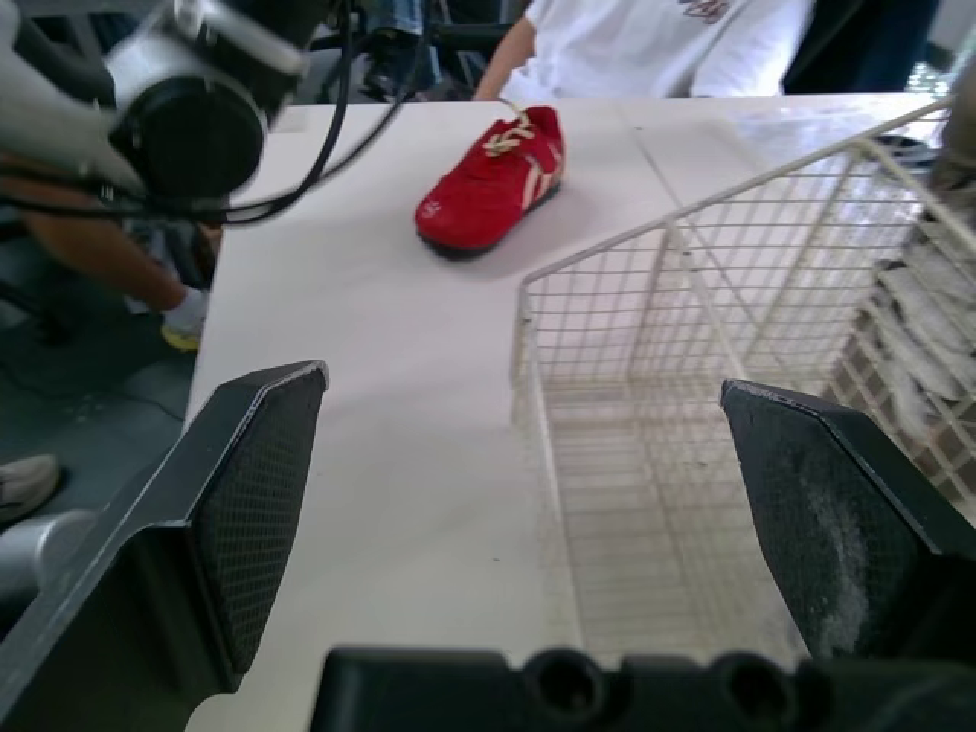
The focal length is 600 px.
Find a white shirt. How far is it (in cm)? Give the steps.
Pixel: (656, 46)
Endpoints: (496, 51), (795, 51)
Span in the image = 795 - 496 = 299 px
Physical span ≈ 45.7 cm
Distance = focal length · physical span / span in the image = 600 · 45.7 / 299 = 91.7 cm
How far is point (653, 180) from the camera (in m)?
0.523
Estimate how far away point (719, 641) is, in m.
0.263
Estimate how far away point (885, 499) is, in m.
0.063
